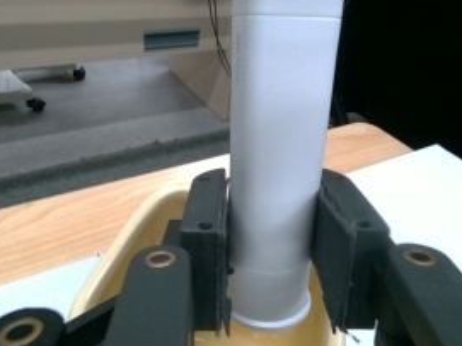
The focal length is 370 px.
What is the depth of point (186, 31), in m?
1.310
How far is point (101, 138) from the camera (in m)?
1.442
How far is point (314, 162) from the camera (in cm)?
8.8
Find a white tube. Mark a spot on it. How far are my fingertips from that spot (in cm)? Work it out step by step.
Where the fingertips would meet: pixel (262, 203), depth ≈ 11.4 cm
White tube: pixel (282, 145), depth ≈ 8.4 cm
Ahead = object depth − fingertip depth = 8.4 − 11.4 = -3.0 cm
Right of the fingertips ≈ 0.2 cm
Down from the fingertips ≈ -1.5 cm
Distance = √(ahead² + right² + down²) = √((-3.0)² + 0.2² + (-1.5)²) = 3.4 cm
